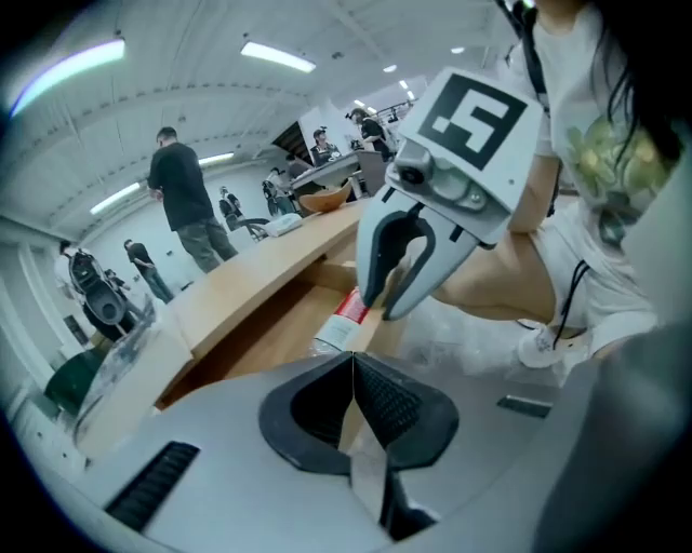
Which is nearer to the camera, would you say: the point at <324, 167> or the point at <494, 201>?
point at <494, 201>
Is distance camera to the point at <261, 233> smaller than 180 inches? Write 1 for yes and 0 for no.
1
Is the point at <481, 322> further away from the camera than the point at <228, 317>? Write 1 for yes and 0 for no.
1
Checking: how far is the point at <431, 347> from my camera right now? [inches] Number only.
20.0
